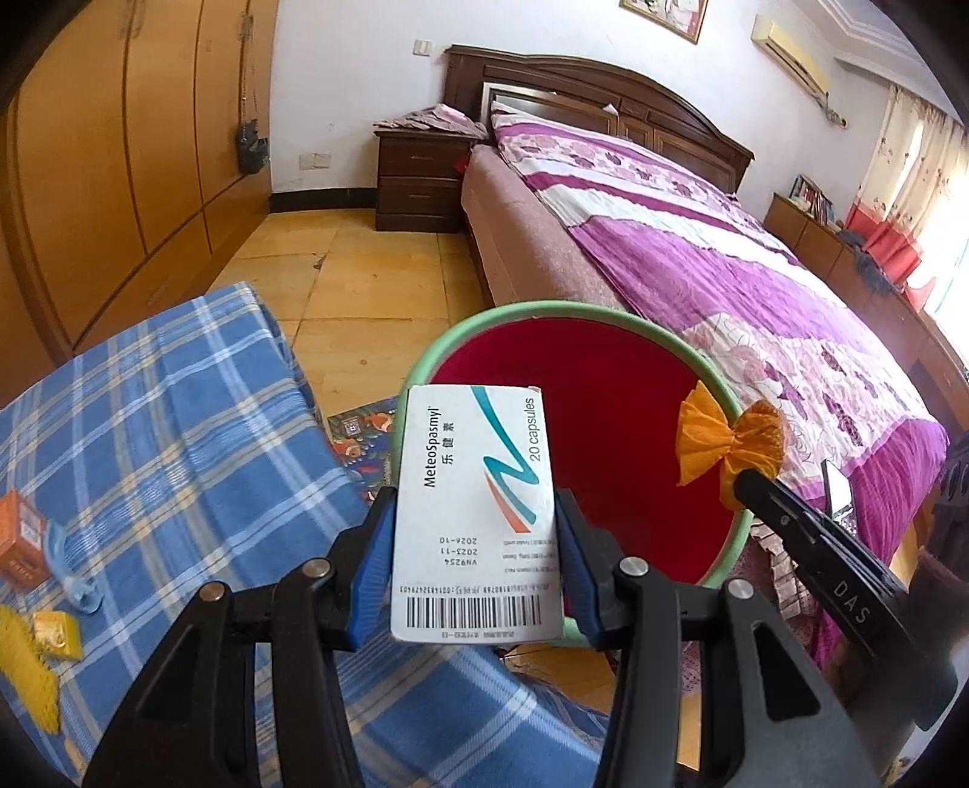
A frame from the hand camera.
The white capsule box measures five centimetres across.
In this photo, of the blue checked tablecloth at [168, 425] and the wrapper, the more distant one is the blue checked tablecloth.
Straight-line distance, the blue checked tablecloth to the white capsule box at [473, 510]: twenty-three centimetres.
